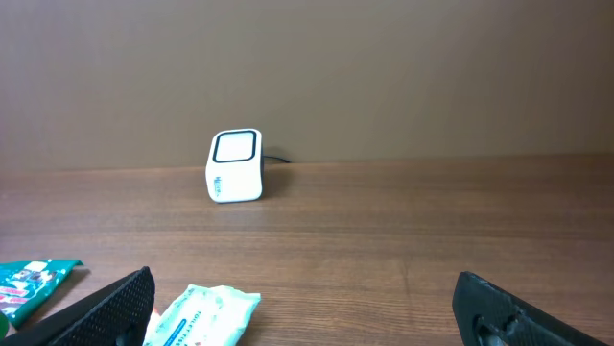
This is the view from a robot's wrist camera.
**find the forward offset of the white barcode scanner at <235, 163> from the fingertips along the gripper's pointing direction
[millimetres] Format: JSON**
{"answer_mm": 395}

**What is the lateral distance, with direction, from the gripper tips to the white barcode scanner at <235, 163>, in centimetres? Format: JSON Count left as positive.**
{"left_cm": 11.5}

